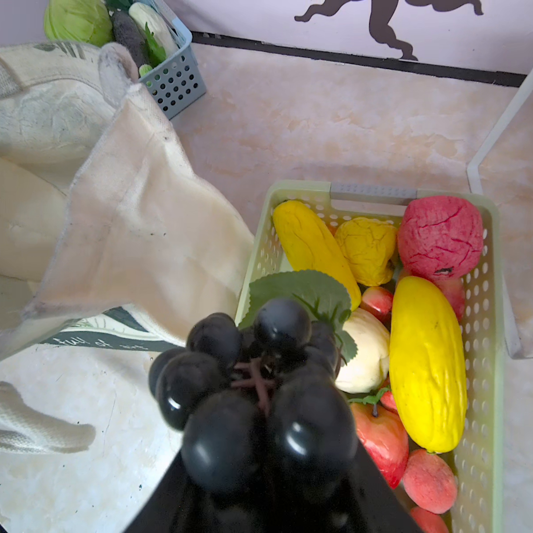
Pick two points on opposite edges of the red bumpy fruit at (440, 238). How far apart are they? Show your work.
Actual span ≈ 6.4 cm
Edges: (439, 196), (441, 278)
Span in pixels = sqrt((441 - 439)^2 + (278 - 196)^2) = 82 px
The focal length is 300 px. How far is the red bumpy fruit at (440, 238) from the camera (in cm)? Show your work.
Distance = focal length * actual span / span in pixels = 300 * 6.4 / 82 = 23.4 cm
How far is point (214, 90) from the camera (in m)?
0.494
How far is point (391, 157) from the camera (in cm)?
38.4
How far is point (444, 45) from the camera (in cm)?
41.4
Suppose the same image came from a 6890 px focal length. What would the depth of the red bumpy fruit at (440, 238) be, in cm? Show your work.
Distance = focal length * actual span / span in pixels = 6890 * 6.4 / 82 = 537.8 cm
